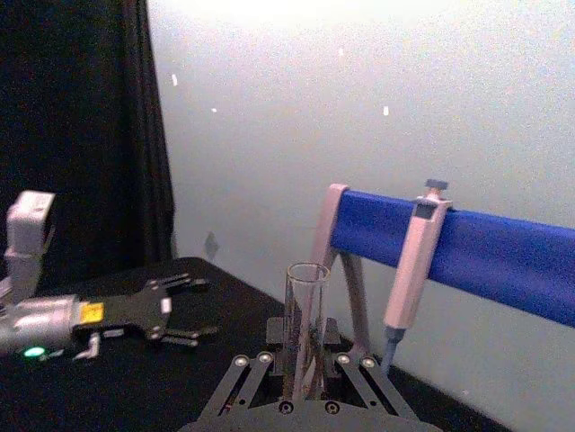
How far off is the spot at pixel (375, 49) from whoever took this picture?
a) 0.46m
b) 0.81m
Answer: a) 0.46m
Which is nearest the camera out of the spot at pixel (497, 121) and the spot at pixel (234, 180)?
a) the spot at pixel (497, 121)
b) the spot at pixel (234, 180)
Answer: a) the spot at pixel (497, 121)
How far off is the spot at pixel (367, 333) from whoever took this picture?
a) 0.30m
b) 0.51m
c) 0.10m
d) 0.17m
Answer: b) 0.51m
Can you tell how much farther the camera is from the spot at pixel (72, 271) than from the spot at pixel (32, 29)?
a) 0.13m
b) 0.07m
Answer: a) 0.13m
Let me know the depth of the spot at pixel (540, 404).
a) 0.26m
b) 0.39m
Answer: b) 0.39m
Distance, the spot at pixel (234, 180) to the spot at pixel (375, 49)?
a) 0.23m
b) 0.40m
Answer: b) 0.40m
